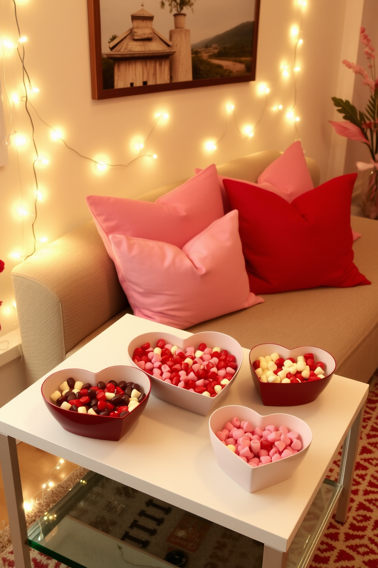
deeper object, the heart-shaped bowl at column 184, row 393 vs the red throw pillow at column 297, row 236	the red throw pillow
